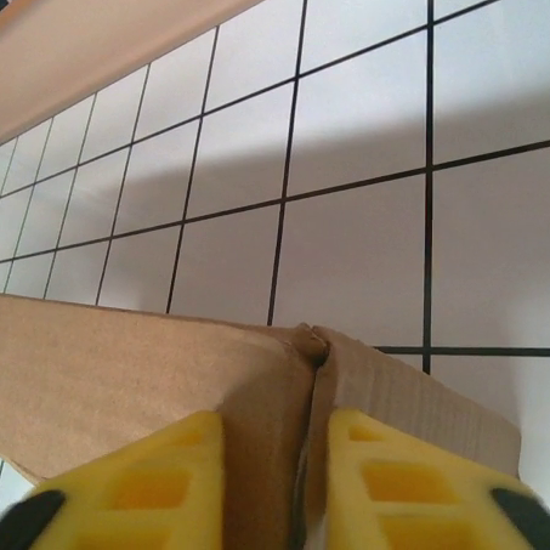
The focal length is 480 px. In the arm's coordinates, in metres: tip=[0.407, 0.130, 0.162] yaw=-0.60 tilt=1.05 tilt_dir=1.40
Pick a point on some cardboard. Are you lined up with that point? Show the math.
Cardboard: pixel (50, 383)
Where the gripper would land, going straight down: (275, 440)
Offset right in the image ≈ -0.082 m
Offset up in the image ≈ 0.022 m
Image right, in the arm's axes = (cos(yaw), sin(yaw)) = (cos(-0.60), sin(-0.60)) = (0.825, -0.565)
Image up, in the arm's axes = (-sin(yaw), cos(yaw)) = (0.565, 0.825)
Move = offset right × image right + offset up × image up = -0.082 × (0.825, -0.565) + 0.022 × (0.565, 0.825) = (-0.055, 0.064) m
Goal = tip + move = (0.407, 0.130) + (-0.055, 0.064) = (0.352, 0.194) m
Distance to move = √((-0.055)² + 0.064²) = 0.084 m
Lined up (within 0.02 m)? 0.084 ≥ 0.02, so no
